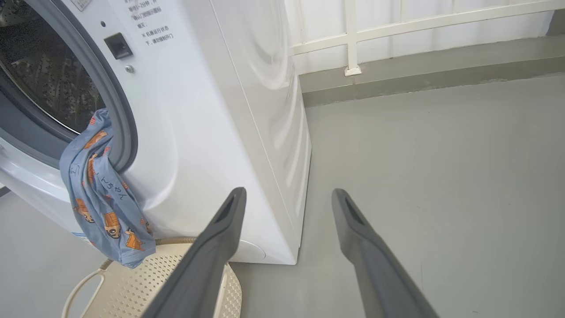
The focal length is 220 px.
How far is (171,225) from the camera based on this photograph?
0.373 metres

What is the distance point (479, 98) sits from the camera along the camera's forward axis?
2.332 ft

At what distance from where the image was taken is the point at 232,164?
0.839 feet

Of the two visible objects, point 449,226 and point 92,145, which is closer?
point 92,145

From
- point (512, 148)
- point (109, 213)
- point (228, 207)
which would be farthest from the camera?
point (512, 148)

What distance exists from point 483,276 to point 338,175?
350 mm

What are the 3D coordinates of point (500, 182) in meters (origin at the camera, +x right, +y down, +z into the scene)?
(0.482, 0.055, 0.454)

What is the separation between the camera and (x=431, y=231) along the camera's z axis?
41.6 cm

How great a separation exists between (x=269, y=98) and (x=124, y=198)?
28.0 centimetres

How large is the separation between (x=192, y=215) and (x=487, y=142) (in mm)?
733

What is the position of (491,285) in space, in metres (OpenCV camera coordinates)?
(0.332, 0.204, 0.321)

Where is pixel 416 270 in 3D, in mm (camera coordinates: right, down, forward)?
(235, 200, 370)

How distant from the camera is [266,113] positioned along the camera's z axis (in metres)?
0.318

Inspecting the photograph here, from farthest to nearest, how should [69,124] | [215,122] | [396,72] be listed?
[396,72], [69,124], [215,122]

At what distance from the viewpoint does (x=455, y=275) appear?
1.139 feet

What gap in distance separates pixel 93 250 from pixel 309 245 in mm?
653

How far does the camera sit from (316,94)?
35.31 inches

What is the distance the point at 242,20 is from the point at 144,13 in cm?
12.1

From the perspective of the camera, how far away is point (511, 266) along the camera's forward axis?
33.1 cm

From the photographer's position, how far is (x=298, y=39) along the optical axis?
2.869ft

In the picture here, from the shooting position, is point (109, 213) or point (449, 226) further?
point (449, 226)

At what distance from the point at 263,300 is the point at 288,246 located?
128 mm

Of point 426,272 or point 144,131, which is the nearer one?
point 144,131
